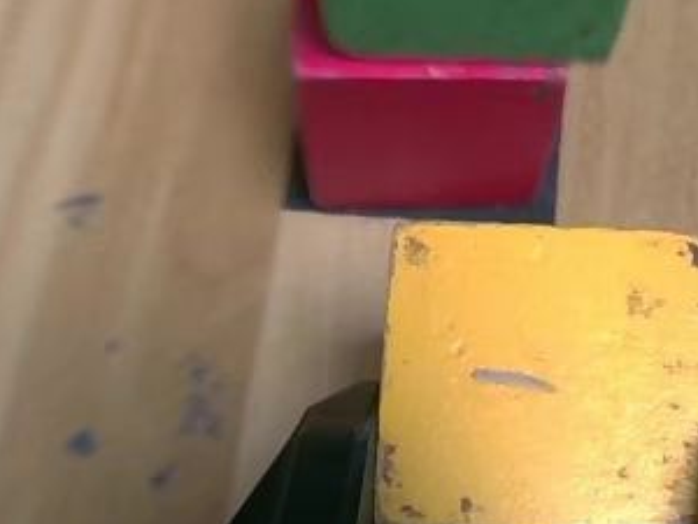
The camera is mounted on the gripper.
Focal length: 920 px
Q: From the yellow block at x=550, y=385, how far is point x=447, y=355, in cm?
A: Roughly 1.3 cm in a straight line.
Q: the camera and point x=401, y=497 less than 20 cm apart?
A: Yes
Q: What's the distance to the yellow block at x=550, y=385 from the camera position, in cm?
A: Somewhere near 10.6 cm.
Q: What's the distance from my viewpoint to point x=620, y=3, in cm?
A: Its depth is about 12.1 cm.
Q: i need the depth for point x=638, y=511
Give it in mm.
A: 99 mm from the camera.
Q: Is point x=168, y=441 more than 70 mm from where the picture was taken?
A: Yes
